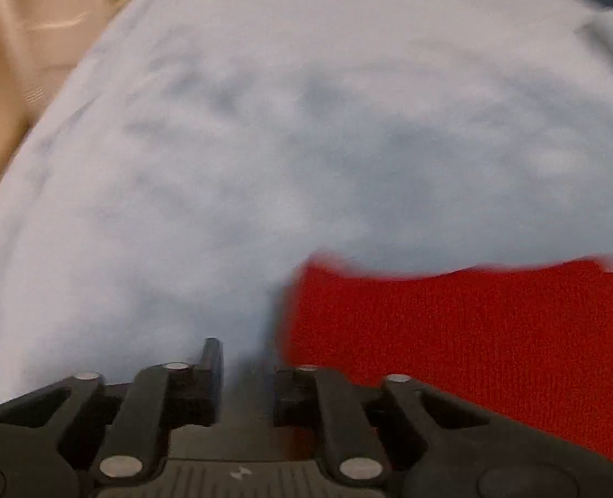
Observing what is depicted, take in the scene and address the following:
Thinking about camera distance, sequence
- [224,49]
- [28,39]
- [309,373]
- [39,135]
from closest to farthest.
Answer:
[309,373] < [39,135] < [224,49] < [28,39]

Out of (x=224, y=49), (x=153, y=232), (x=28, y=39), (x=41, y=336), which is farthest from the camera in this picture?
(x=28, y=39)

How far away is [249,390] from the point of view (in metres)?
0.194

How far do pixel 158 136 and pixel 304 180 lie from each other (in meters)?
0.108

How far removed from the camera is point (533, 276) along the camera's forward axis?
0.740 feet

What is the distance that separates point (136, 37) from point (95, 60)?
1.96 inches

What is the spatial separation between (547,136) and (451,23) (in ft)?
0.729

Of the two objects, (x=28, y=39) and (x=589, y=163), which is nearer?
(x=589, y=163)

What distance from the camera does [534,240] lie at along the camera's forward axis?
0.927ft

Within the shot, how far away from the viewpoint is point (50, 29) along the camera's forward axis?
2.012 feet

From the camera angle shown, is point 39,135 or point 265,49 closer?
point 39,135

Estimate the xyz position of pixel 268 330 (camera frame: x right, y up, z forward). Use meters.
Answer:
(-0.020, -0.043, 0.212)

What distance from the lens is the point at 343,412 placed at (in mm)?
82

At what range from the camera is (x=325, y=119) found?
0.308 meters

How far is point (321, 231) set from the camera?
0.251 m

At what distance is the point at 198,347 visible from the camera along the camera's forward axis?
0.201m

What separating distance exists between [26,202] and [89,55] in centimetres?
18.8

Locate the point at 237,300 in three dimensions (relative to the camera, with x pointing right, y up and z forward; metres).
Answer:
(-0.037, -0.028, 0.218)

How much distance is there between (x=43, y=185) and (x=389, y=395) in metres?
0.261

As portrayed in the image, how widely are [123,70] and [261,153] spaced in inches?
6.35

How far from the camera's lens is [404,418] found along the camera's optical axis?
0.081 metres

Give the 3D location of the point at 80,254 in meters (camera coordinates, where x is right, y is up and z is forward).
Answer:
(-0.133, -0.003, 0.216)
